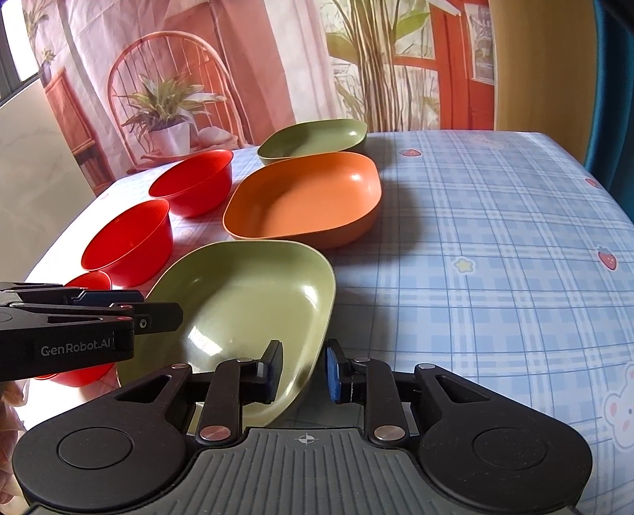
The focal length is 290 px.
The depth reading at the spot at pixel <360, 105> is 0.488 meters.
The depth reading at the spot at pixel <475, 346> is 0.158 meters.
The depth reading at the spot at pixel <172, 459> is 0.045 meters.
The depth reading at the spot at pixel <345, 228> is 0.220 meters.
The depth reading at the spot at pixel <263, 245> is 0.187 meters.
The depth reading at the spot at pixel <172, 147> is 0.658 meters.
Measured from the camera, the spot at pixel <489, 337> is 0.159 meters away.
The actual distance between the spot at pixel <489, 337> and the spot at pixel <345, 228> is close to 0.130 meters.
